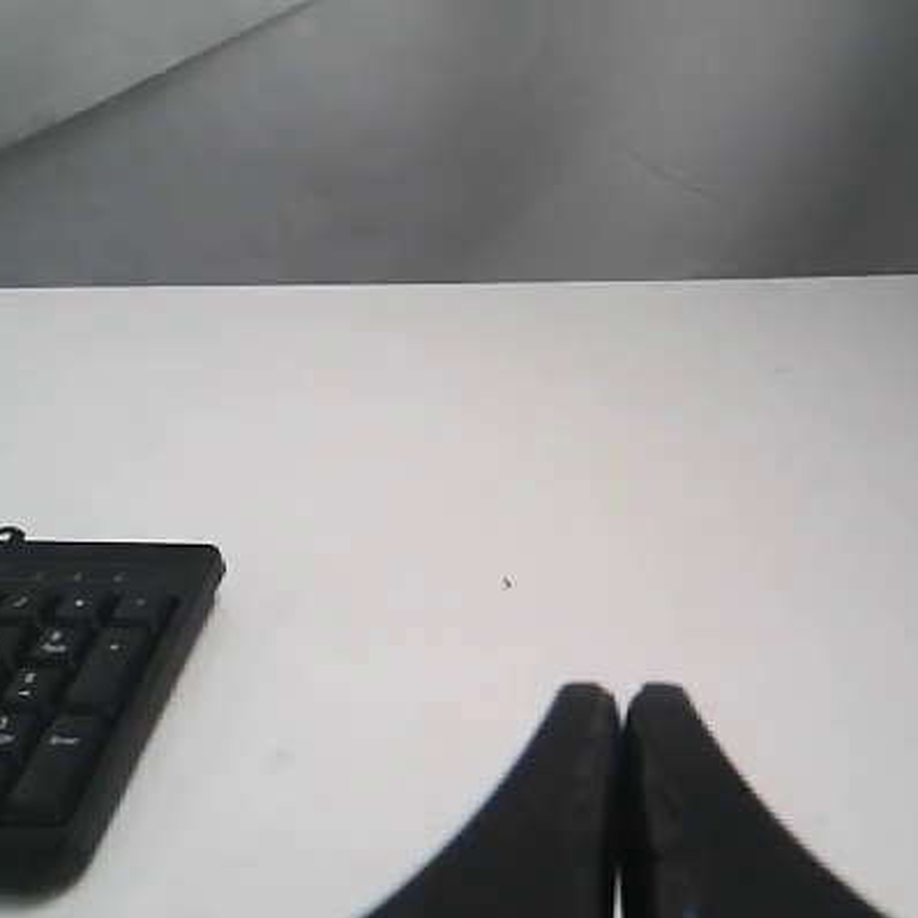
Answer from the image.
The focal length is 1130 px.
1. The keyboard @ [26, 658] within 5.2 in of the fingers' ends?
No.
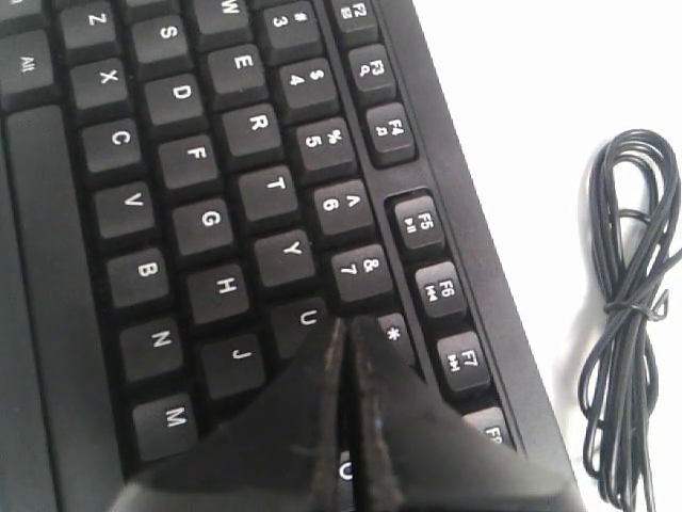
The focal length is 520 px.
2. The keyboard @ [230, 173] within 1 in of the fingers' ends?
No.
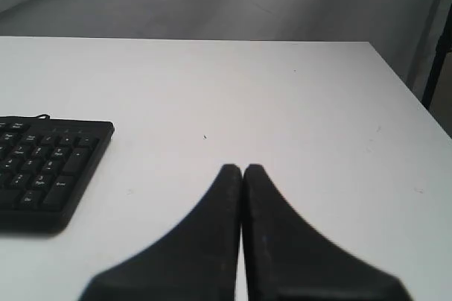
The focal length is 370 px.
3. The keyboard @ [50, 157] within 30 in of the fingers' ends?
Yes.
